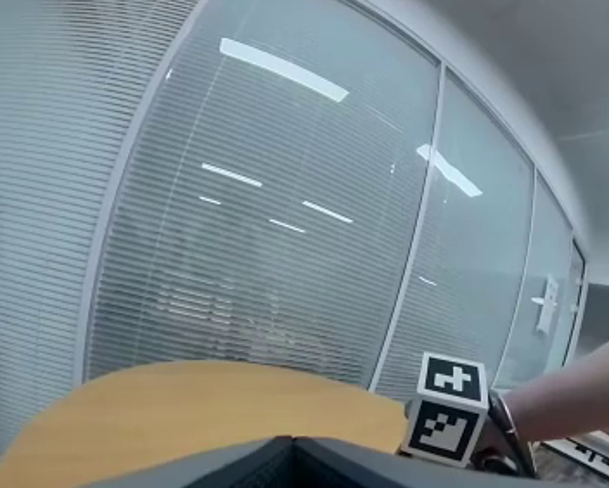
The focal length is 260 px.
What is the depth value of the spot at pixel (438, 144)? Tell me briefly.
The camera is 47.7 inches from the spot at pixel (438, 144).
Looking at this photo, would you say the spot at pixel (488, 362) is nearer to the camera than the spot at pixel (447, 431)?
no
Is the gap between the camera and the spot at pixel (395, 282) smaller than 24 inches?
no
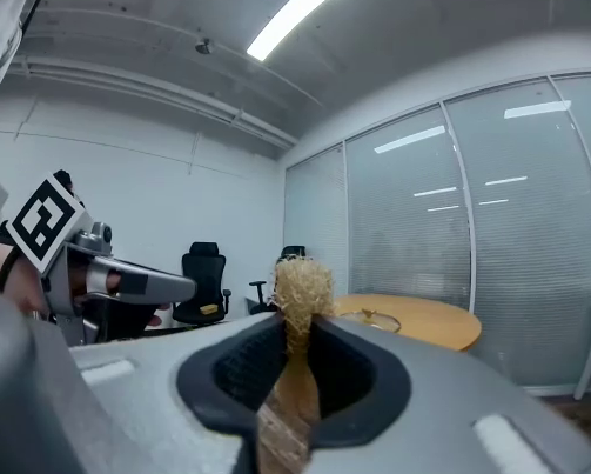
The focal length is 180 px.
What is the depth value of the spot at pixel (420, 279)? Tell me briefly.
The camera is 49.1 inches from the spot at pixel (420, 279).
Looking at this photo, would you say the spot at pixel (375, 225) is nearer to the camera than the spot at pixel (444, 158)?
no
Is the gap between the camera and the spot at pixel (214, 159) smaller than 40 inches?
no
